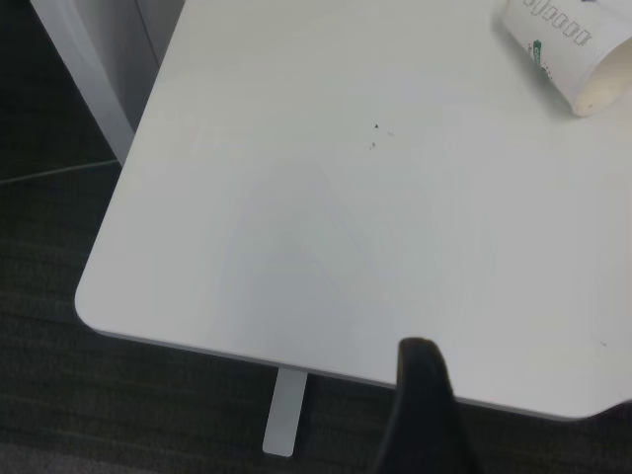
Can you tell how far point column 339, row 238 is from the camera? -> approximately 52.0 cm
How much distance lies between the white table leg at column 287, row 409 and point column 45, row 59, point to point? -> approximately 134.0 cm
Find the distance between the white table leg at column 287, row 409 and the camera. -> approximately 137.3 cm
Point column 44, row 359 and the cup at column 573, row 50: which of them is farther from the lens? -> point column 44, row 359
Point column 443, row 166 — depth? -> approximately 55.0 cm
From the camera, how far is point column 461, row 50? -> approximately 60.8 cm
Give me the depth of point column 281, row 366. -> approximately 48.8 cm
